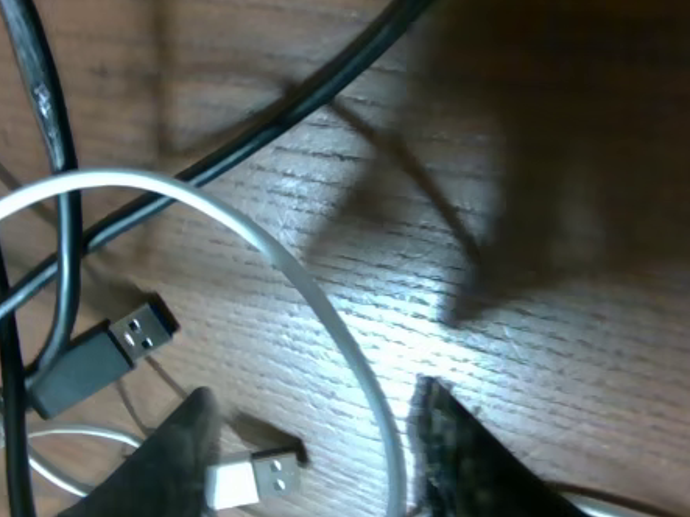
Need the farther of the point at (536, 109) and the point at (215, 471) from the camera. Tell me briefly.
The point at (215, 471), by depth.
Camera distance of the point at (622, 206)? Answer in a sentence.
I'd say 9.5 cm.
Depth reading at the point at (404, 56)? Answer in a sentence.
I'd say 9.4 cm.
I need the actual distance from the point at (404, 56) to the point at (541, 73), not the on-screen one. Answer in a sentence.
They're about 2.4 cm apart.
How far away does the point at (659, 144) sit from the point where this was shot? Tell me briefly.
Somewhere near 8.9 cm.
